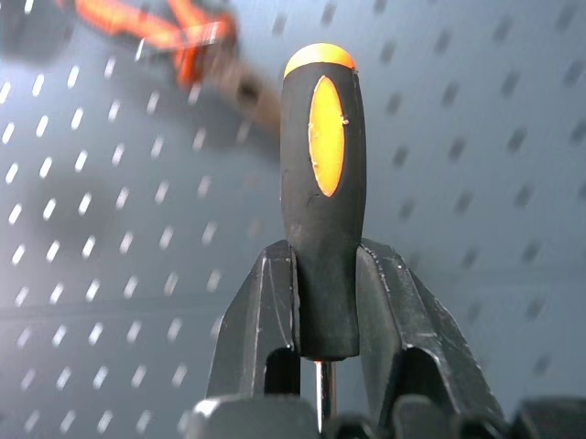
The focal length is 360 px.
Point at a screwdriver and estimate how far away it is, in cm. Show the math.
Location: (319, 174)
Edges: (286, 234), (361, 234)
Span in the image = 361 - 286 = 75 px
Real span ≈ 1.9 cm
Depth = focal length * real span / span in the image = 360 * 1.9 / 75 = 9.1 cm
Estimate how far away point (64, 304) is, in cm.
20.0
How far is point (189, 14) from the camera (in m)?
0.173
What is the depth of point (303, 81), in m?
0.093
